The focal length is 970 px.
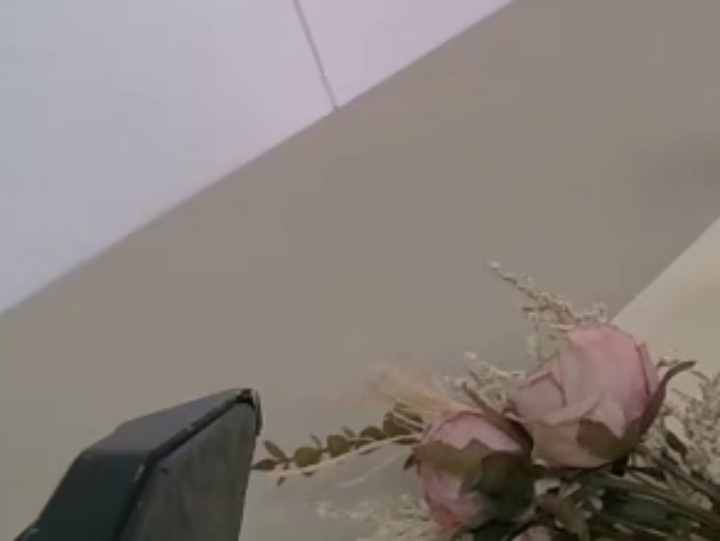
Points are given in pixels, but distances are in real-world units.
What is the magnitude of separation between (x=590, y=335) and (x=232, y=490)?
0.600 ft

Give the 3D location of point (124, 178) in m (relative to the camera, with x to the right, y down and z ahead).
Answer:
(-0.159, -0.061, 0.693)

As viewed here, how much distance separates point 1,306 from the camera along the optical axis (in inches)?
25.64

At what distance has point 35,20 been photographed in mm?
644

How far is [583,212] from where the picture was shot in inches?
20.24

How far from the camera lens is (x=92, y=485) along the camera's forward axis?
76 millimetres

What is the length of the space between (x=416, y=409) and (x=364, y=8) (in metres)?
0.543

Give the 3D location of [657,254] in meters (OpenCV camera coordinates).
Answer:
(0.143, -0.008, 0.454)

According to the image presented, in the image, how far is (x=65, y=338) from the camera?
23.76 inches

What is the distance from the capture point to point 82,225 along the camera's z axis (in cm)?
67.8

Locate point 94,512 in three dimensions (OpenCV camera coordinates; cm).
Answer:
(-1.9, 1.8, 7.3)

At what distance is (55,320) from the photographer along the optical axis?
63.0cm

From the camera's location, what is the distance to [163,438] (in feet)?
0.275

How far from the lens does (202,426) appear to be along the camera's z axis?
0.298ft

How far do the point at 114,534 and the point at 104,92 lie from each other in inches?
25.18
